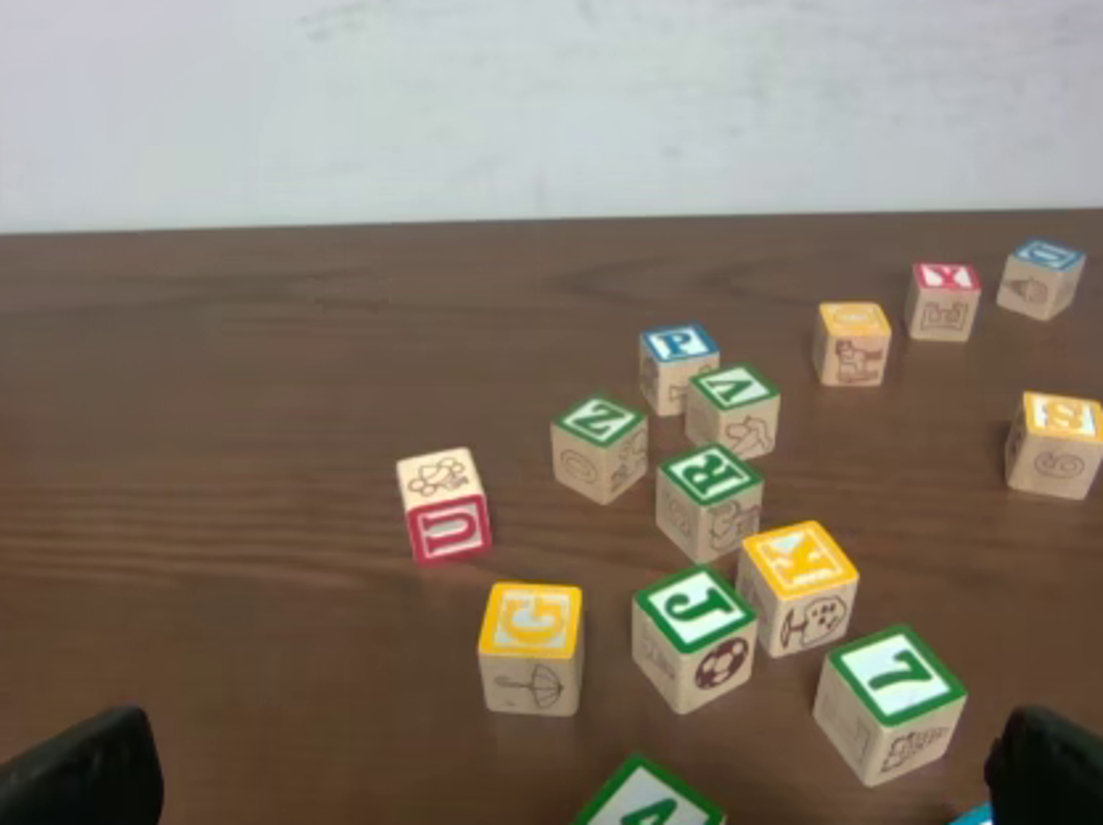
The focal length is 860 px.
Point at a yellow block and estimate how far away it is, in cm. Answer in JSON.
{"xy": [535, 612], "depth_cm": 27.6}
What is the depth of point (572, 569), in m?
0.33
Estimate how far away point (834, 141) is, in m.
0.57
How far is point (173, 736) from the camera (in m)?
0.28
